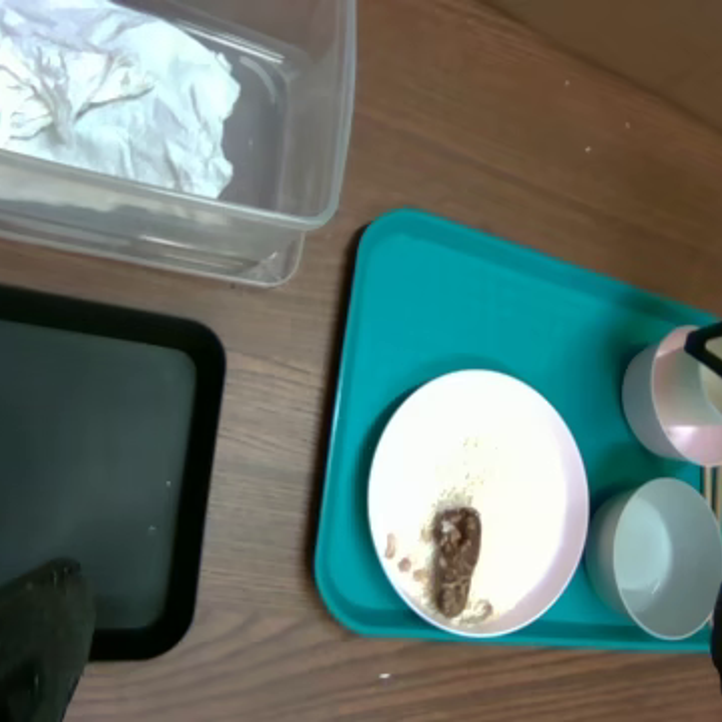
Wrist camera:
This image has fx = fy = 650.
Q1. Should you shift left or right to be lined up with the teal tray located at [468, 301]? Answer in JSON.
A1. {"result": "right"}

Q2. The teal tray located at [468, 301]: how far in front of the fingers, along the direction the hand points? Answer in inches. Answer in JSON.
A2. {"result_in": 16.4}

